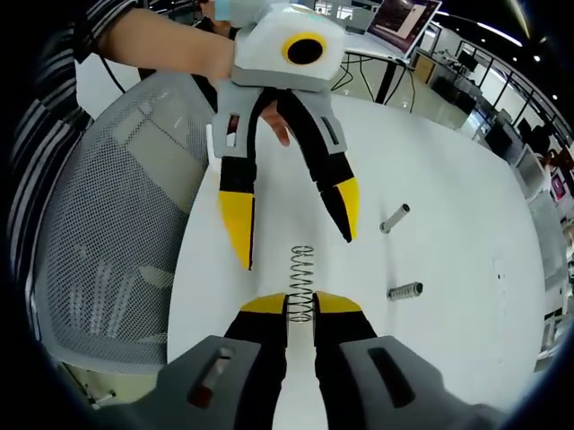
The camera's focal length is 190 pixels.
sensor-to-pixel (303, 328) distance:
17.6 centimetres
camera-to-pixel (291, 230) distance:
23.3 centimetres
estimated depth of pixel (363, 295):
19.7 centimetres
depth of pixel (390, 126):
37.6 centimetres
